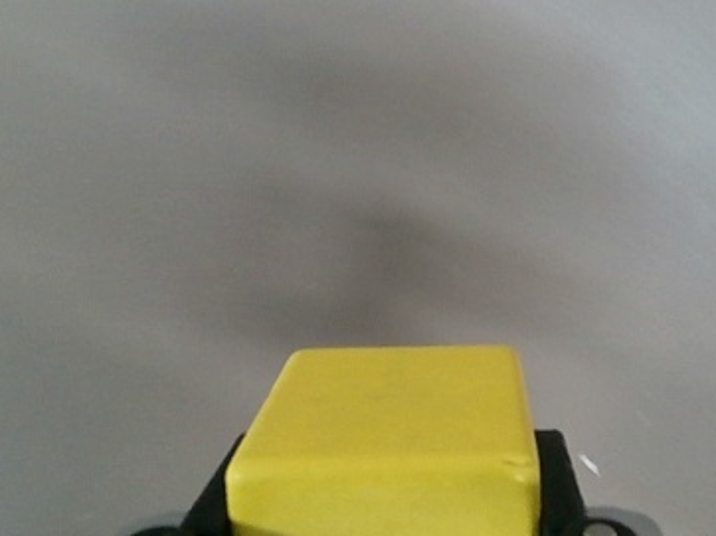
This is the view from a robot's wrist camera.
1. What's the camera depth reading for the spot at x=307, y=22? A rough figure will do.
About 259 millimetres from the camera.
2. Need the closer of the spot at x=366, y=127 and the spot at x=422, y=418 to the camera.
That's the spot at x=422, y=418.
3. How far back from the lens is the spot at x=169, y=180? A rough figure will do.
286 millimetres, roughly.
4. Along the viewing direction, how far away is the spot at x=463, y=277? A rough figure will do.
It's 267 millimetres away.
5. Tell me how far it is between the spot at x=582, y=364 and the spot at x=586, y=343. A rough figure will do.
8 millimetres
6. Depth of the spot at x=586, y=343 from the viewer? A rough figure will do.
It's roughly 261 millimetres from the lens.
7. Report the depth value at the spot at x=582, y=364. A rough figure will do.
That's 263 millimetres.
